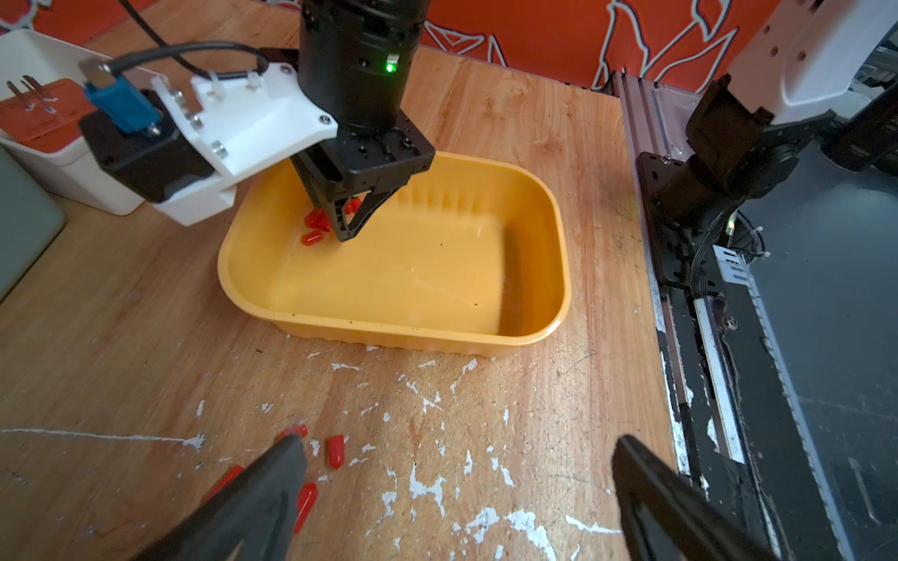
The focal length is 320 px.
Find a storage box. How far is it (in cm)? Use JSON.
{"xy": [438, 277], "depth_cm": 29.5}
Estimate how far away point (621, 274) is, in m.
0.331
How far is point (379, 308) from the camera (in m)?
0.271
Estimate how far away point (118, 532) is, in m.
0.182
